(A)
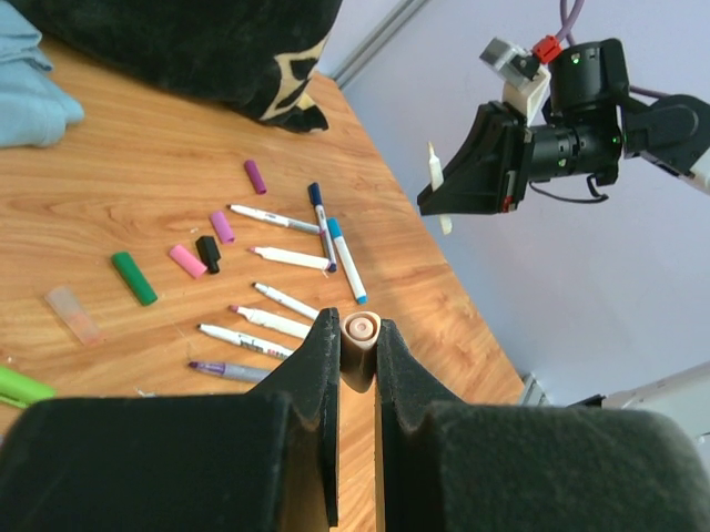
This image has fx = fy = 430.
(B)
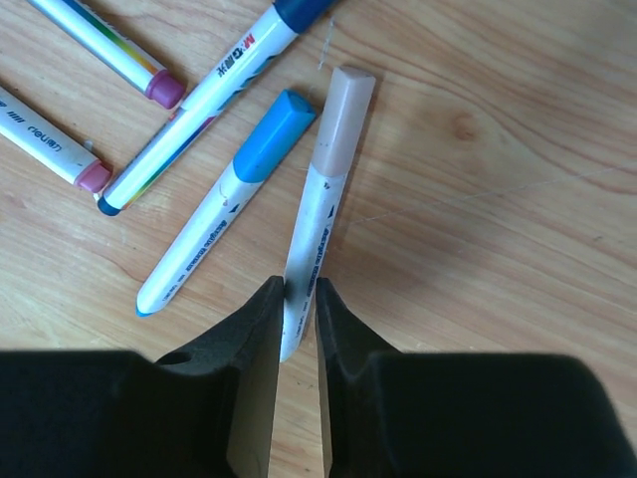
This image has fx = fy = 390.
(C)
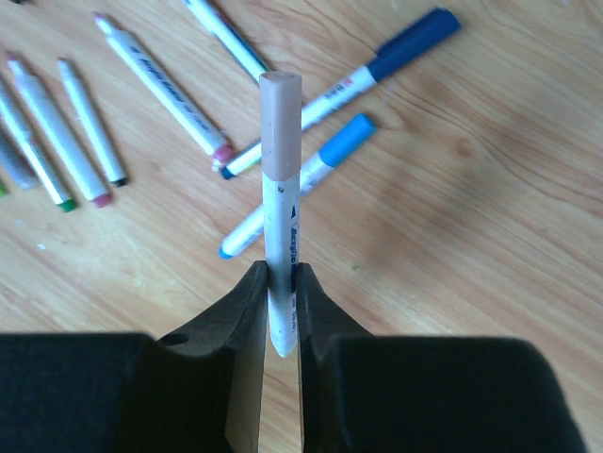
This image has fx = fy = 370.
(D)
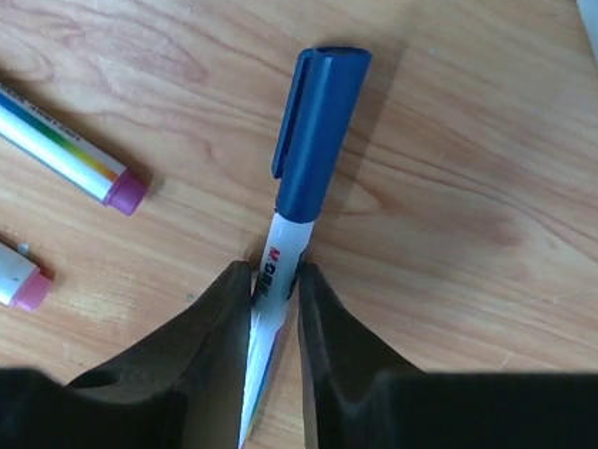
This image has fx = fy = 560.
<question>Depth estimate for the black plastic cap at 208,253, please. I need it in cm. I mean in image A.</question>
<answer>Approximately 36.7 cm.</answer>
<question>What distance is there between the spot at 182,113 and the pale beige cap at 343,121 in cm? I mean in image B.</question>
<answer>Approximately 5.0 cm.</answer>
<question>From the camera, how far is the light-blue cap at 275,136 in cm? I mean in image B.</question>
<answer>Around 11.7 cm.</answer>
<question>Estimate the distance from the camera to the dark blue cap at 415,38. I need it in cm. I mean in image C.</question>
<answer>About 16.4 cm from the camera.</answer>
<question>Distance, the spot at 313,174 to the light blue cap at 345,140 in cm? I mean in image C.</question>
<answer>Somewhere around 2.5 cm.</answer>
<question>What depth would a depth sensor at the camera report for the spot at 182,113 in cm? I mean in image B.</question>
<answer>It's roughly 11.9 cm from the lens.</answer>
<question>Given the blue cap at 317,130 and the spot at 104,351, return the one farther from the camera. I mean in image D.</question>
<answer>That would be the spot at 104,351.</answer>
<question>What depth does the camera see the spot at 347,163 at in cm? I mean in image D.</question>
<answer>It's 13.2 cm away.</answer>
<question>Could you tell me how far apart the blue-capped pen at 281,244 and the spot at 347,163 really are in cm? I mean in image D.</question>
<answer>Best guess: 2.5 cm.</answer>
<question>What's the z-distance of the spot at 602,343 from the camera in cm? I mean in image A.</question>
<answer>76.3 cm.</answer>
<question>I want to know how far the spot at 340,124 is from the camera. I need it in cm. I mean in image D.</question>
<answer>About 11.8 cm from the camera.</answer>
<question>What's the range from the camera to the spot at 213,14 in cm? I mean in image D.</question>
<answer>11.7 cm.</answer>
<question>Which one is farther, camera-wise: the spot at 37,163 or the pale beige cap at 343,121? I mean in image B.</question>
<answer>The spot at 37,163 is more distant.</answer>
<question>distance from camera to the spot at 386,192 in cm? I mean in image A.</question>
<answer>I'd estimate 77.7 cm.</answer>
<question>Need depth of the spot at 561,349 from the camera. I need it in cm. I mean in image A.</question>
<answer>Roughly 79.9 cm from the viewpoint.</answer>
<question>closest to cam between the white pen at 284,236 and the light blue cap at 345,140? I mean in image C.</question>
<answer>The white pen is closest.</answer>
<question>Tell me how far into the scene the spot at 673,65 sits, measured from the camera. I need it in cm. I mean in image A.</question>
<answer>I'd estimate 66.4 cm.</answer>
